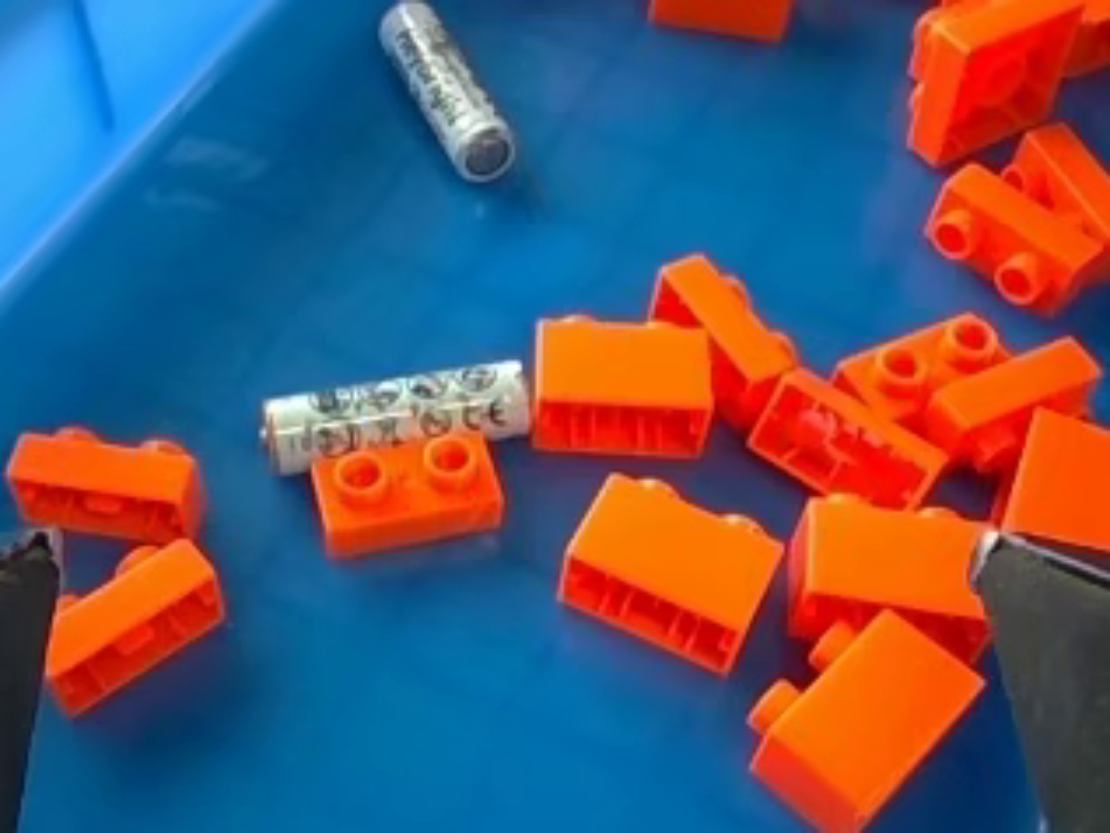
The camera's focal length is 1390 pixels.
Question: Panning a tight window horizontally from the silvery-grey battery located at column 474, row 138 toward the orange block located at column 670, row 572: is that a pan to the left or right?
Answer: Right.

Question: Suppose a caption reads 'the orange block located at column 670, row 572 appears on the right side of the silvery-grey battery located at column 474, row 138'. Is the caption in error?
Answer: No.

